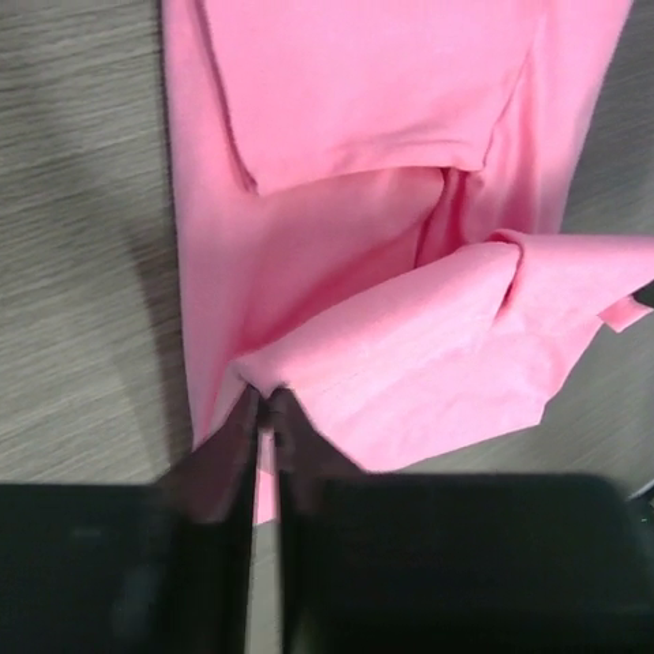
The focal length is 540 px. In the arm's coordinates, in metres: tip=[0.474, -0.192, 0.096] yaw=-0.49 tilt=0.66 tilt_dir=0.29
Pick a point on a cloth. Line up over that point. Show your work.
Cloth: at (375, 153)
Going straight down, the gripper lands at: (246, 373)
Offset right in the picture ≈ 0.075 m
Offset up in the picture ≈ 0.056 m
Picture right, in the arm's axes = (cos(yaw), sin(yaw)) = (cos(-0.49), sin(-0.49)) = (0.882, -0.471)
Picture up, in the arm's axes = (-sin(yaw), cos(yaw)) = (0.471, 0.882)
Move = offset right × picture right + offset up × picture up = 0.075 × (0.882, -0.471) + 0.056 × (0.471, 0.882) = (0.093, 0.014) m
New position = tip + move = (0.474, -0.192) + (0.093, 0.014) = (0.567, -0.178) m
Length of the move = √(0.093² + 0.014²) = 0.094 m
Lined up before the move (within 0.02 m)? 0.094 ≥ 0.02, so no
